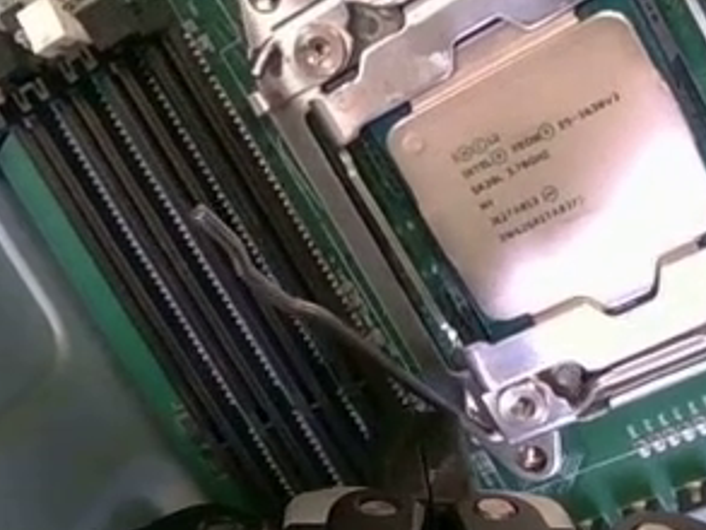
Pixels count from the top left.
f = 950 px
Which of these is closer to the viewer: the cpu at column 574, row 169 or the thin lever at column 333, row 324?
The cpu
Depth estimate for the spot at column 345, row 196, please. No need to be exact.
6 inches
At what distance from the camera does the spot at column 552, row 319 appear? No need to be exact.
6 inches
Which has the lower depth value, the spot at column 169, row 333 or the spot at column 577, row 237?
The spot at column 577, row 237
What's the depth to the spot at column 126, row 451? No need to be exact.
7 inches
